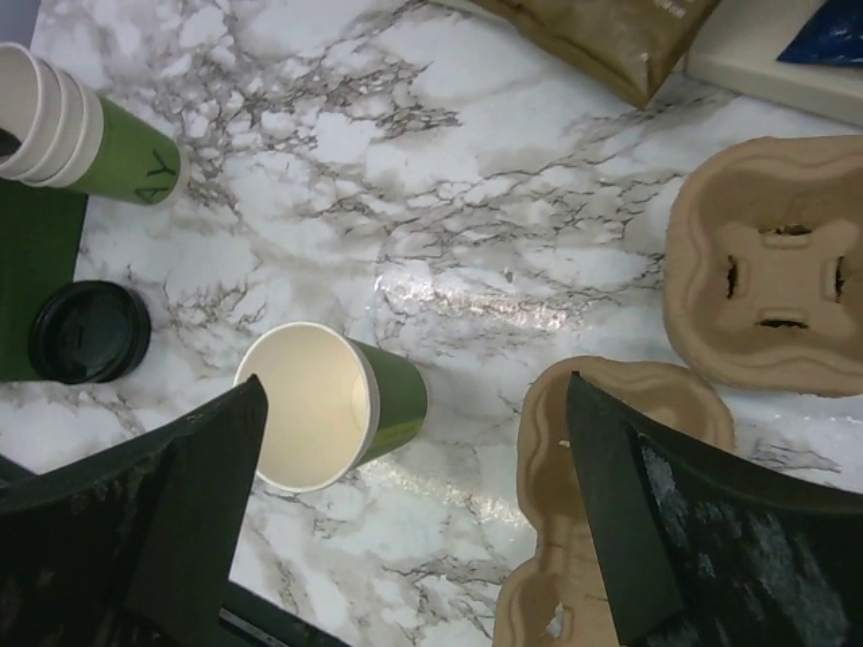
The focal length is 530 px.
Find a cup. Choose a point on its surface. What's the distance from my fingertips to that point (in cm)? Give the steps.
Where the fingertips would meet: pixel (413, 396), depth ≈ 14.9 cm
Cup: pixel (31, 104), depth ≈ 35.3 cm
Ahead = object depth - fingertip depth = 35.3 - 14.9 = 20.4 cm
Right of the fingertips ≈ -26.6 cm
Down from the fingertips ≈ -16.9 cm
Straight-line distance = sqrt(ahead^2 + right^2 + down^2) = sqrt(20.4^2 + (-26.6)^2 + (-16.9)^2) = 37.5 cm
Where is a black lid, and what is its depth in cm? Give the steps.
Location: (91, 329)
Edges: (31, 332), (150, 332)
Size in the image = 150 - 31 = 119 px
True size ≈ 9.8 cm
Depth = focal length * true size / size in the image = 530 * 9.8 / 119 = 43.6 cm
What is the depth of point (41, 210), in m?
0.492
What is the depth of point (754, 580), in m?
0.063
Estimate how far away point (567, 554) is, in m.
0.281
